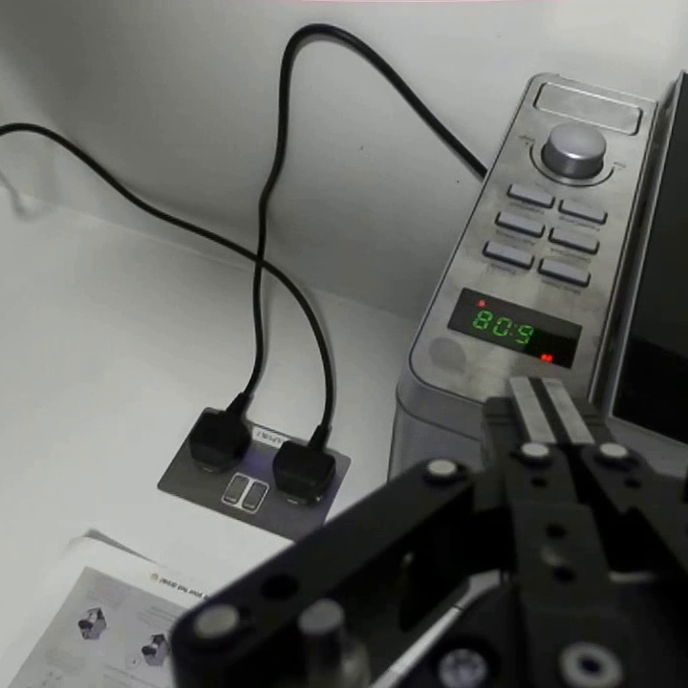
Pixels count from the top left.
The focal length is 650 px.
I want to know how far the round knob is from the camera. (Unit: centimeters) Number only. 34.1
I want to know how far the display at <490, 318> is from the camera. (Unit: centimeters) Number only. 29.2
I want to know how far the rectangular button at <554, 268> is from the camera. (Unit: centimeters) Number only. 30.6
Tell me how wide the round knob is. (Unit: centimeters) Number only. 3.0
